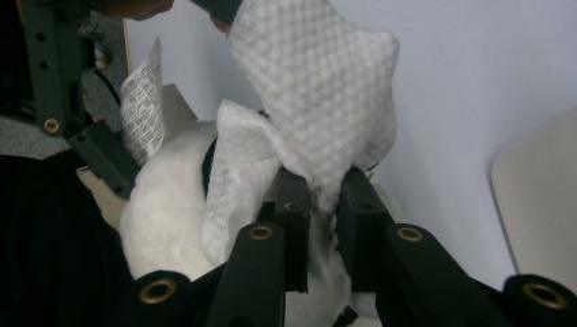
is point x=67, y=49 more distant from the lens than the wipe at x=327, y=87 Yes
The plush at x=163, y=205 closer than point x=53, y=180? Yes
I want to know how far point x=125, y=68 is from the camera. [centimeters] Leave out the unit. 112.2
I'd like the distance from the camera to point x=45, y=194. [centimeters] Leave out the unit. 34.0
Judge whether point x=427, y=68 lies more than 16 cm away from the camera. Yes
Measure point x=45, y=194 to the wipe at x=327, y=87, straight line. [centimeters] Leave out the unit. 39.3
